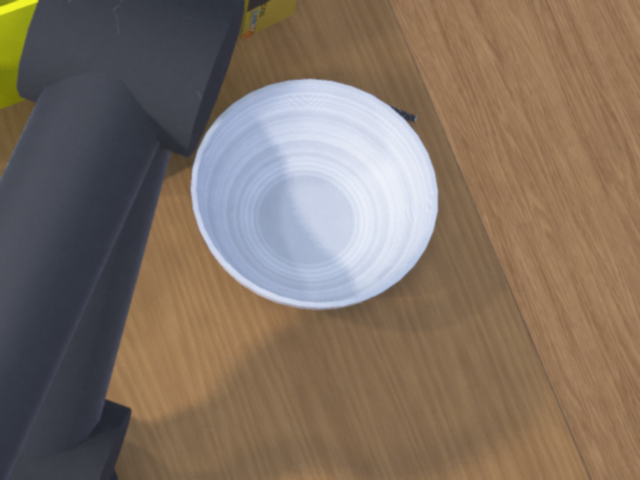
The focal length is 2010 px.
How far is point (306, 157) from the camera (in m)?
1.255
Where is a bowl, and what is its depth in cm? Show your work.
Location: (314, 194)
Opposite edges: (228, 108), (399, 279)
Span in the image = √((399 - 228)² + (279 - 108)²) = 242 px
Actual span ≈ 14.7 cm
Depth = focal length · actual span / span in the image = 2010 · 14.7 / 242 = 122.1 cm
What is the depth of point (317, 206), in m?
1.245
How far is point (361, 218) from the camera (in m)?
1.245
